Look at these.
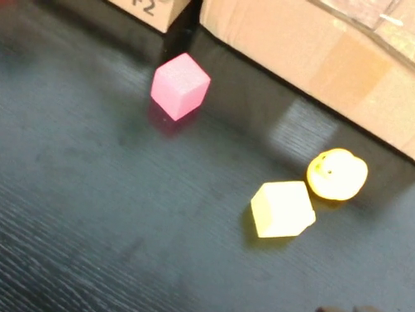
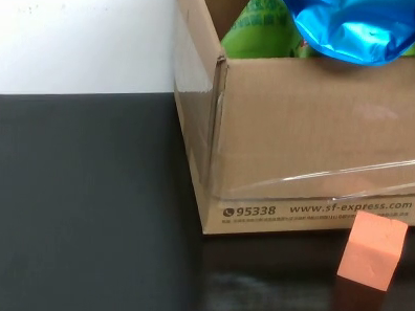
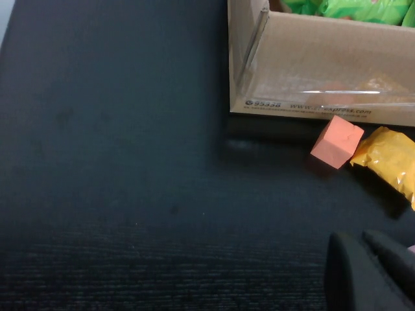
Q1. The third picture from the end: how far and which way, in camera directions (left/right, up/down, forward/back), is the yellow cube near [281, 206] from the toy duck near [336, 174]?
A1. left: 5.6 cm, down: 2.8 cm, back: 2.9 cm

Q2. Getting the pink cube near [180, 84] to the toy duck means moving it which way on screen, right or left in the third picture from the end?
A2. right

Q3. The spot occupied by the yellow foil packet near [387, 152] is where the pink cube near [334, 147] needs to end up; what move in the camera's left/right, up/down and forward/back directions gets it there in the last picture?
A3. right: 6.1 cm, down: 0.5 cm, forward: 1.2 cm

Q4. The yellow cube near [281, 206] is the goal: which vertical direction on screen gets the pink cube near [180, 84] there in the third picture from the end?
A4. down

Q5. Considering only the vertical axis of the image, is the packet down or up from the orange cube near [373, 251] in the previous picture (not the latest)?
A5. up

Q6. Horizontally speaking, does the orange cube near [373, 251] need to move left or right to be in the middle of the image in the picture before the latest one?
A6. left

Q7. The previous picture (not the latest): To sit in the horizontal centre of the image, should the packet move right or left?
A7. left

